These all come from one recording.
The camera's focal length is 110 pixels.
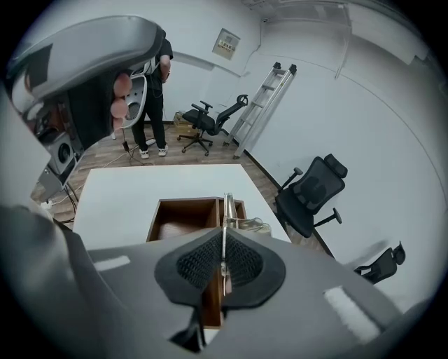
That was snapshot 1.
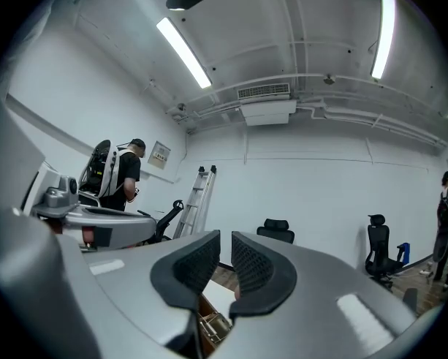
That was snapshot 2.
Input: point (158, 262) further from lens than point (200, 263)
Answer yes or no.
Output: no
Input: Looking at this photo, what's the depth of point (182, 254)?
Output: Point (182, 254) lies at roughly 5.9 centimeters from the camera.
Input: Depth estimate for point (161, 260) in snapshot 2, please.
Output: The estimated depth of point (161, 260) in snapshot 2 from the camera is 5.0 centimeters.
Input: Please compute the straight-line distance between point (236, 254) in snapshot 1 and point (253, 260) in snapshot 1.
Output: From point (236, 254) in snapshot 1 to point (253, 260) in snapshot 1 it is 2.5 centimeters.
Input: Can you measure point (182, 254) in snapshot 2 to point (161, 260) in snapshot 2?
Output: A string stretched from point (182, 254) in snapshot 2 to point (161, 260) in snapshot 2 would measure 1.3 centimeters.
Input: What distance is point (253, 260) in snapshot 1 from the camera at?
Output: The image puts point (253, 260) in snapshot 1 at a depth of 6.1 centimeters.
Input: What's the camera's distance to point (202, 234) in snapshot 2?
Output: Looking through the camera, point (202, 234) in snapshot 2 is about 9.7 centimeters away.
